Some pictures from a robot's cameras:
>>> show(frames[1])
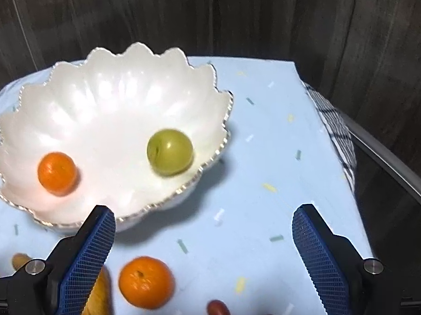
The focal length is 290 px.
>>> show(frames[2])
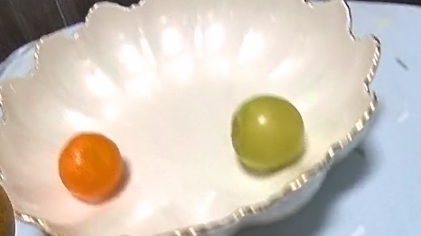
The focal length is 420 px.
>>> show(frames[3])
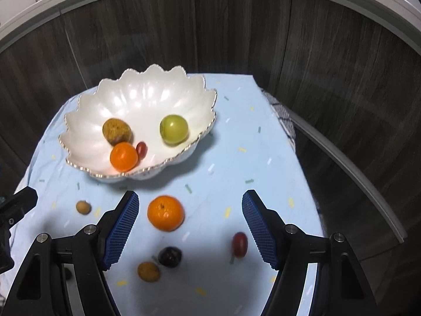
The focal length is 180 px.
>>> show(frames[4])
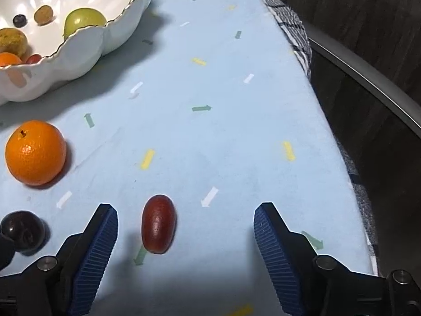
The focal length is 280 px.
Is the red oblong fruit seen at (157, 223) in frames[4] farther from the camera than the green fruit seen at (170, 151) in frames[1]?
Nope.
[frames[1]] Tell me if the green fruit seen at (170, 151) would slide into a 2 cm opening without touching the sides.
Nope.
